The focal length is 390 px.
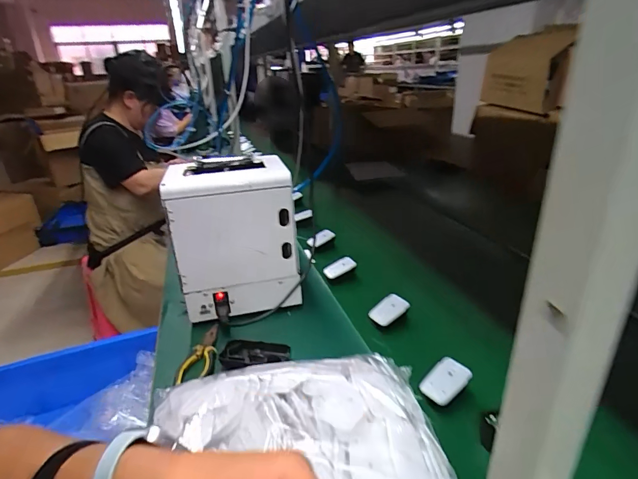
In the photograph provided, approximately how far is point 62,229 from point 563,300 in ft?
7.37

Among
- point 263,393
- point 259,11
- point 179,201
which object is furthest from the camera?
point 259,11

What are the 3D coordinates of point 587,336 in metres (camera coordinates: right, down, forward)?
(0.152, 0.055, 0.222)

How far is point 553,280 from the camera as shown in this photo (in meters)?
0.23

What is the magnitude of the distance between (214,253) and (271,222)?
0.382 feet

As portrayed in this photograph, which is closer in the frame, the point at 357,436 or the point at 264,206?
the point at 357,436

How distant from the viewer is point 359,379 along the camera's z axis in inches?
19.32

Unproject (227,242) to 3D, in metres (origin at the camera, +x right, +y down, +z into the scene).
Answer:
(-0.164, 0.005, 0.700)

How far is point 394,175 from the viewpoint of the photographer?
159.6 cm

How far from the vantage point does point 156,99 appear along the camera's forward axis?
140.4cm

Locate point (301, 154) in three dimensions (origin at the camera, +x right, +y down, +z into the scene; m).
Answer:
(-0.084, -0.401, 1.845)

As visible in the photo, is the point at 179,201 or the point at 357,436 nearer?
the point at 357,436

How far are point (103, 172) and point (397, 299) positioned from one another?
1.22m

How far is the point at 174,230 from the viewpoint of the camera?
2.208ft

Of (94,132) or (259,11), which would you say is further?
(94,132)

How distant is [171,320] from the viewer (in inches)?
31.88

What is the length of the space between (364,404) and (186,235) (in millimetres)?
410

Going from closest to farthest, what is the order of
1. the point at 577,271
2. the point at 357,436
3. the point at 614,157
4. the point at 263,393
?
1. the point at 614,157
2. the point at 577,271
3. the point at 357,436
4. the point at 263,393

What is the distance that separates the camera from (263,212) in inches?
27.00

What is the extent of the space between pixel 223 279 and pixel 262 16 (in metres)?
0.72

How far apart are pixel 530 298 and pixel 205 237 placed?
1.827 ft

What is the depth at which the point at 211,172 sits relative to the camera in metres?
0.70

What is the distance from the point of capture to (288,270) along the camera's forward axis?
29.14 inches
